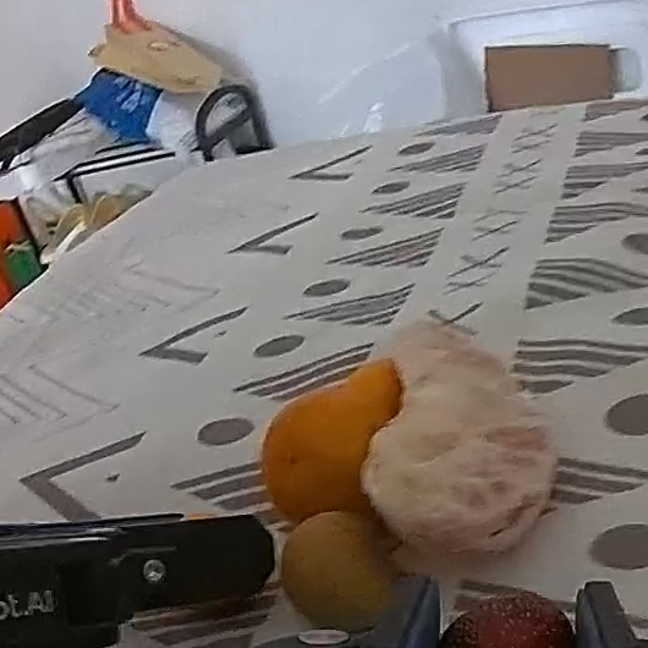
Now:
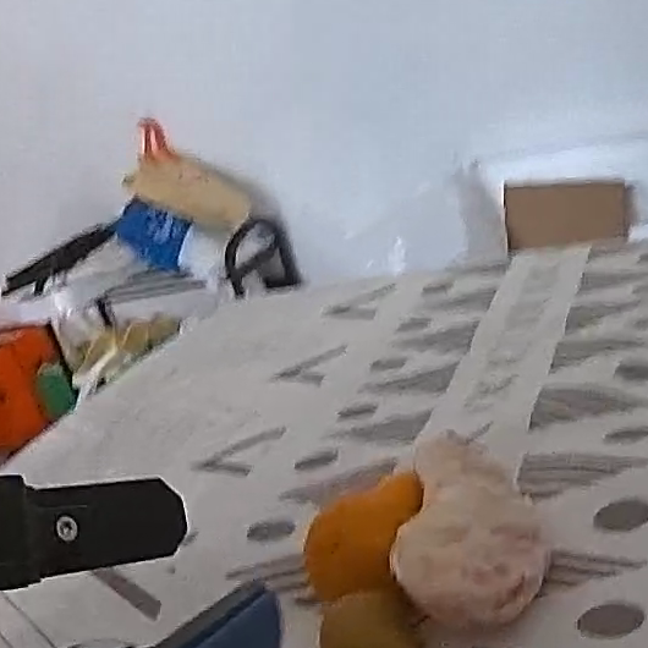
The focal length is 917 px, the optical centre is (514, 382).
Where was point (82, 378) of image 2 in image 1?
[50, 255]
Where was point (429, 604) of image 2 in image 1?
[412, 533]
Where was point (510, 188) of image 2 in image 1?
[491, 51]
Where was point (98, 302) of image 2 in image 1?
[66, 177]
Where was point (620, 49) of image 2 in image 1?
out of view
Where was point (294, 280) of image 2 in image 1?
[266, 146]
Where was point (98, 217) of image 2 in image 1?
[65, 90]
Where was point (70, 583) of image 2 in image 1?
[4, 498]
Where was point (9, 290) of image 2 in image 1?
out of view
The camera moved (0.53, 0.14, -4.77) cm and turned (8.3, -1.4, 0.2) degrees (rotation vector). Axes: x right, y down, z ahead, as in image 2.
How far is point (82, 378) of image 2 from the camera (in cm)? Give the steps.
Match in image 1: (50, 255)
Lens distortion: too large to triangulate
Depth: about 194.5 cm
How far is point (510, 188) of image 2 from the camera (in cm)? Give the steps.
Match in image 1: (491, 51)
Lens distortion: too large to triangulate
Depth: about 174.3 cm
